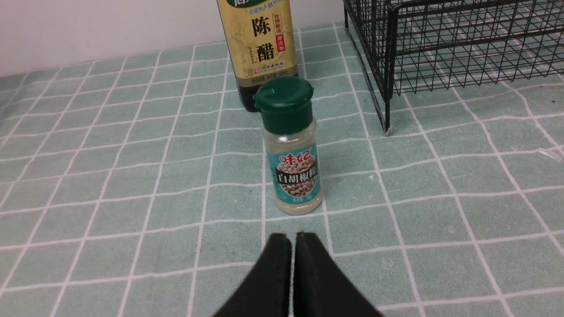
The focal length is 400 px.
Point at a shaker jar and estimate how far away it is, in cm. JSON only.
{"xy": [292, 150], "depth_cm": 26.9}
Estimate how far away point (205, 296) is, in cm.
26.5
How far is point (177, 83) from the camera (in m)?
0.487
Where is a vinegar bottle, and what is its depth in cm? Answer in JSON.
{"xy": [260, 44], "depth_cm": 37.2}
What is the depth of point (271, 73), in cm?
39.5
